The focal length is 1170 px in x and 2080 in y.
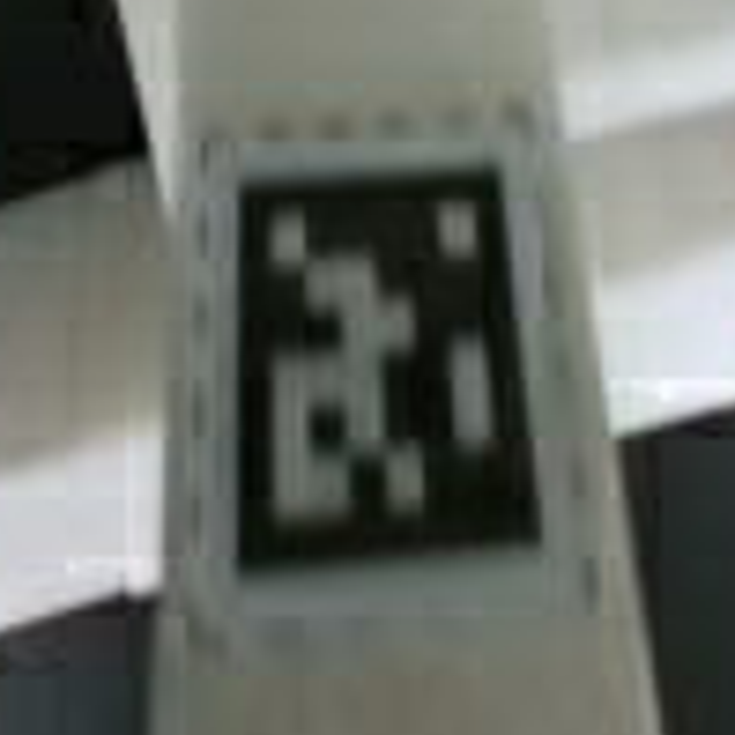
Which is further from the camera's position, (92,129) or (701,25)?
(92,129)

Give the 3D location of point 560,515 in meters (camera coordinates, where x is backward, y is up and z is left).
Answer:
(-0.081, -0.006, -0.013)

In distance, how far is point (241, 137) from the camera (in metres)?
0.095

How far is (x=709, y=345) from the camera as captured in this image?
0.157 metres

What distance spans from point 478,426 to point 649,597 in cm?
16.8

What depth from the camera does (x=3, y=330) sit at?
0.553ft

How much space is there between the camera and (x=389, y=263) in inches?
3.55

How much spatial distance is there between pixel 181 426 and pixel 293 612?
1.2 cm

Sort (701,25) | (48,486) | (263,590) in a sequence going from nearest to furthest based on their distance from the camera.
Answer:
(263,590), (701,25), (48,486)

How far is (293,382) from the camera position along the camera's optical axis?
0.282ft

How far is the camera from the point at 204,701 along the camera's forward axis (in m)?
0.077

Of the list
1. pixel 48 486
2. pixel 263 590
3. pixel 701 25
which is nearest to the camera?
pixel 263 590

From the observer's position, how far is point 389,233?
91 mm

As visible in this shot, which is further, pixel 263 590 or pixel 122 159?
pixel 122 159

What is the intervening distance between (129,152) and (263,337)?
0.093 meters

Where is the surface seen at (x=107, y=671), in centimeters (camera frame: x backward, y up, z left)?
(-24.0, -3.4, 5.2)

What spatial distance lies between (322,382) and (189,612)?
1.4 centimetres

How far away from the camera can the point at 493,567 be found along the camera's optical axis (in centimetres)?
8.0

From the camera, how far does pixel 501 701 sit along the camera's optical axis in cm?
7.6

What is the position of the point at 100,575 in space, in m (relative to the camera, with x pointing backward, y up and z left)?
(-0.169, -0.016, 0.038)

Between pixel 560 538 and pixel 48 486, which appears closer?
pixel 560 538
